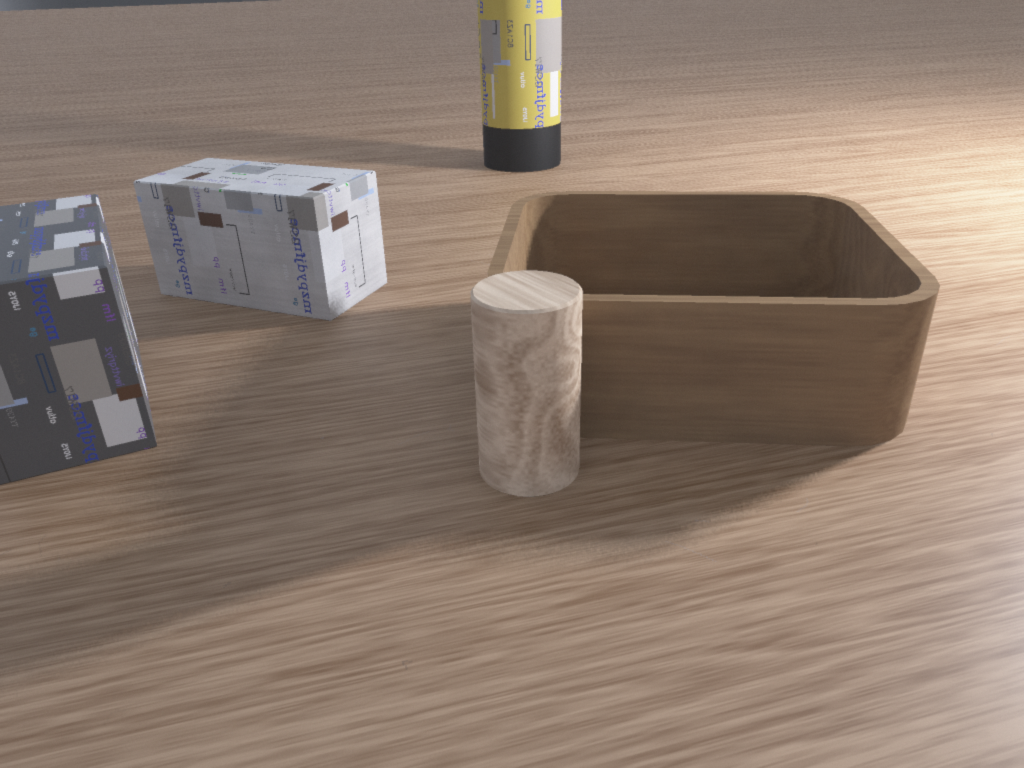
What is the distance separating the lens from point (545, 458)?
293 mm

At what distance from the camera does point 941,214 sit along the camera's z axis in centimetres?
60.3

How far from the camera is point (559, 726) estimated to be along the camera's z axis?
0.695ft

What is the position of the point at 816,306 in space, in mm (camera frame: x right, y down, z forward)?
(115, -29, 300)

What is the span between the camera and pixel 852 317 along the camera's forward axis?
300 millimetres

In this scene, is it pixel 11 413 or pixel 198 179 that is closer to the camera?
pixel 11 413

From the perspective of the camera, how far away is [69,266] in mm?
300

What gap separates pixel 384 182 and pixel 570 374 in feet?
1.650

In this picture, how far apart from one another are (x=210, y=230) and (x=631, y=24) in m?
2.084

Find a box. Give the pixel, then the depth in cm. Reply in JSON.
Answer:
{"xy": [265, 235], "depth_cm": 44.2}

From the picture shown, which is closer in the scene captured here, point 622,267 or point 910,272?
point 910,272

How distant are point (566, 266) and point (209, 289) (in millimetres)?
215

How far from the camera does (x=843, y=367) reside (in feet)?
1.018

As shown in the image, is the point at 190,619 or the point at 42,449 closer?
the point at 190,619

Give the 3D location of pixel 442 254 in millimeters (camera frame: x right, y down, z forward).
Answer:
(-48, -90, 550)

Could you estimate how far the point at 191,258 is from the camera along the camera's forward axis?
47.2 centimetres

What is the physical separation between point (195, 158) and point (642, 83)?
0.708 m

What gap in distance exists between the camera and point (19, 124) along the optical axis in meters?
1.052
